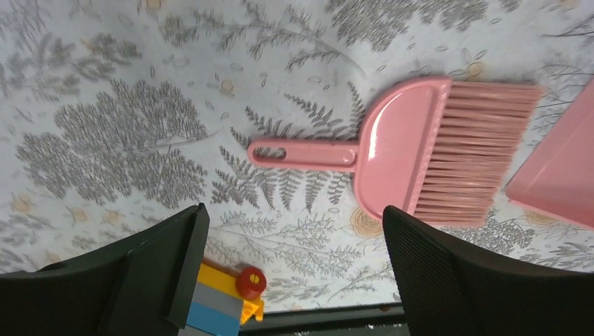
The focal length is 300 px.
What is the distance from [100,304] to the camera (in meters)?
0.068

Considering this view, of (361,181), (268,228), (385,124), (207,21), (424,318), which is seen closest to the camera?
(424,318)

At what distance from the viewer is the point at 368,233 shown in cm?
26.6

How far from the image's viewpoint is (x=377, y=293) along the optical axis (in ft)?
1.005

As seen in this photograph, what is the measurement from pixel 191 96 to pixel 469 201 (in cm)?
23.1

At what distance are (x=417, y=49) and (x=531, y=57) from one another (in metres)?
0.074

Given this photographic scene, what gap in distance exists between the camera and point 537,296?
0.052m

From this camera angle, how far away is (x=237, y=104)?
0.685ft

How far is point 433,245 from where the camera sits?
0.303 ft

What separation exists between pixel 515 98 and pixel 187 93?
22.3 centimetres

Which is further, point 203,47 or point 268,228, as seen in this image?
point 268,228

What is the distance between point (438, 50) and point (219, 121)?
0.501 ft

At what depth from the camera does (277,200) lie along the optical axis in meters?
0.249

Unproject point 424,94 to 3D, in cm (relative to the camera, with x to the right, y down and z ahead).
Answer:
(8.4, -5.1, 19.9)

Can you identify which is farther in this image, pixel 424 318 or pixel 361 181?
pixel 361 181

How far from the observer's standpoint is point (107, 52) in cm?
19.2

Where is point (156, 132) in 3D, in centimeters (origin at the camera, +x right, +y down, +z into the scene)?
(-10.4, -2.8, 22.0)
